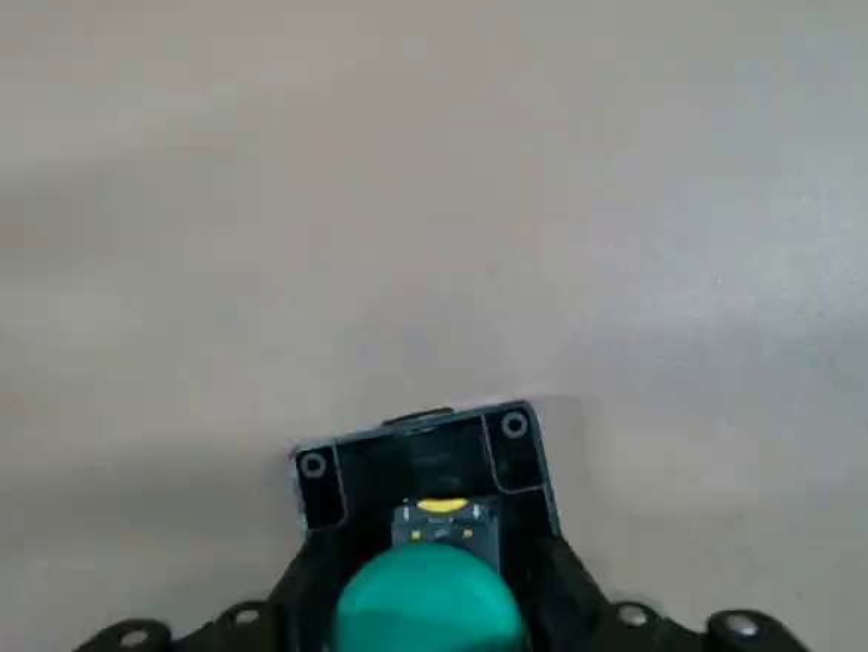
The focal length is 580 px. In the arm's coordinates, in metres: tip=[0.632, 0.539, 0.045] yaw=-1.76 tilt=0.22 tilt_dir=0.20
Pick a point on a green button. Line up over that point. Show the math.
Green button: at (425, 626)
Spot straight below the gripper: (444, 547)
Gap right in the image ~ 0.002 m
Gap up in the image ~ -0.008 m
Image right, in the arm's axes = (cos(yaw), sin(yaw)) = (cos(-1.76), sin(-1.76)) = (-0.188, -0.982)
Image up, in the arm's axes = (-sin(yaw), cos(yaw)) = (0.982, -0.188)
Move = gap right * image right + gap up * image up = 0.002 * (-0.188, -0.982) + (-0.008) * (0.982, -0.188) = (-0.008, 0.000) m
New position = tip + move = (0.632, 0.539) + (-0.008, 0.000) = (0.624, 0.539) m
Distance to move = sqrt((-0.008)**2 + 0.000**2) = 0.008 m
Lined up before the move (within 0.02 m)? 0.008 < 0.02, so yes
